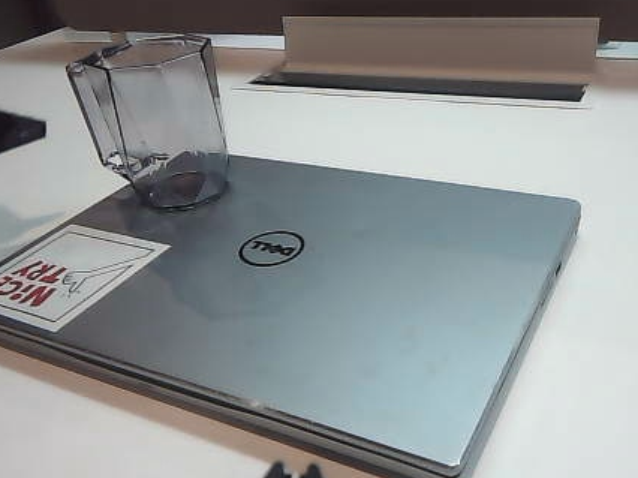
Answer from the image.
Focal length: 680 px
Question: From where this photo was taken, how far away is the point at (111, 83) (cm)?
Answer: 44.5 centimeters.

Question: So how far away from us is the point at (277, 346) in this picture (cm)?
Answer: 33.4 centimeters.

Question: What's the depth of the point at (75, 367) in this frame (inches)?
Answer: 14.8 inches.

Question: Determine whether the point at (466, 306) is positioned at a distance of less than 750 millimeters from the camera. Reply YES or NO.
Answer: YES.

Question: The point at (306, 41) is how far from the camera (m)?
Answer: 0.823 meters.

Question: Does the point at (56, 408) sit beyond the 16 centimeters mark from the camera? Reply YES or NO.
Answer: YES.

